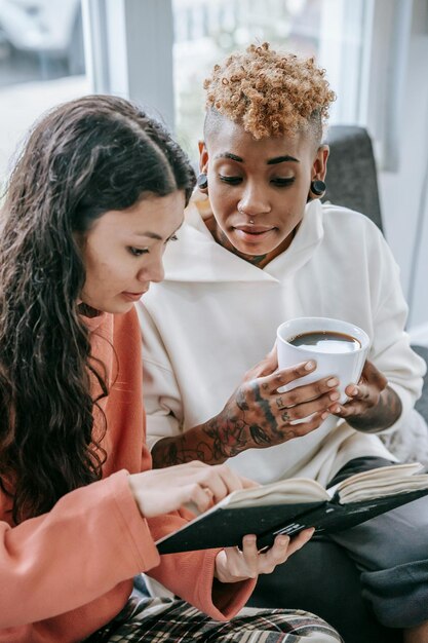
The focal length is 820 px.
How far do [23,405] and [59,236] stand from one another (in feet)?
0.76

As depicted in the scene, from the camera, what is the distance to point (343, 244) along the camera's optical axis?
5.02 ft

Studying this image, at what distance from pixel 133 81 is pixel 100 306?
970mm

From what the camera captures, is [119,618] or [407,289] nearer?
[119,618]

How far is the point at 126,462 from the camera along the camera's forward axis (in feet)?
4.04

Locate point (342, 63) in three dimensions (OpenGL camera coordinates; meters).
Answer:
(0.40, 0.81, -2.55)

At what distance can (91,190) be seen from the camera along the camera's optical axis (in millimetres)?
951

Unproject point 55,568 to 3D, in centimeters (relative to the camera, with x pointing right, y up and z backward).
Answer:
(-18, -28, -93)

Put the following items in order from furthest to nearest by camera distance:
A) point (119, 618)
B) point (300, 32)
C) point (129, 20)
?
point (300, 32) > point (129, 20) > point (119, 618)

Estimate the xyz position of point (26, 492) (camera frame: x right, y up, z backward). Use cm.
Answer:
(-25, -22, -108)

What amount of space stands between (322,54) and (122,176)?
1782 millimetres

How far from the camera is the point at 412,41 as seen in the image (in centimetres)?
246

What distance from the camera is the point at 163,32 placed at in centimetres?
188

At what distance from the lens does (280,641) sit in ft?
3.70

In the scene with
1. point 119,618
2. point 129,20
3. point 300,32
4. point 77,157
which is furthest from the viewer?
point 300,32

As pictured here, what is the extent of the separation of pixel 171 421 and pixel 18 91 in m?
0.86

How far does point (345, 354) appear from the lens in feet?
3.57

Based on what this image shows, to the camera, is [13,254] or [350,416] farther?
[350,416]

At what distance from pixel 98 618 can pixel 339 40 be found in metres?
1.96

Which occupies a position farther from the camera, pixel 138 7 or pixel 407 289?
pixel 407 289

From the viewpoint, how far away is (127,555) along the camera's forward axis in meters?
0.95

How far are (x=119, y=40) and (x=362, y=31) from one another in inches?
37.8

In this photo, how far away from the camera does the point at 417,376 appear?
5.19 feet
